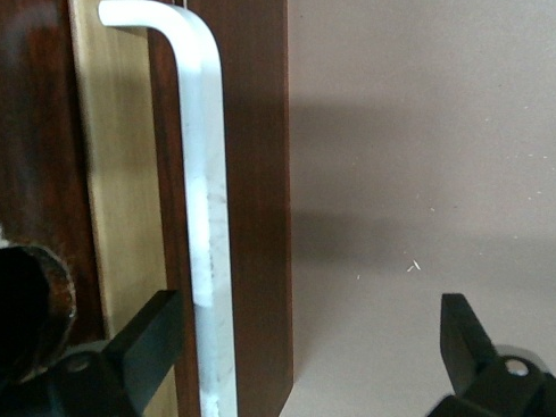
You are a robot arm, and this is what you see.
Is the gripper currently to the right of the drawer at x=113, y=133, so that it must move left? Answer yes or no. Answer: yes
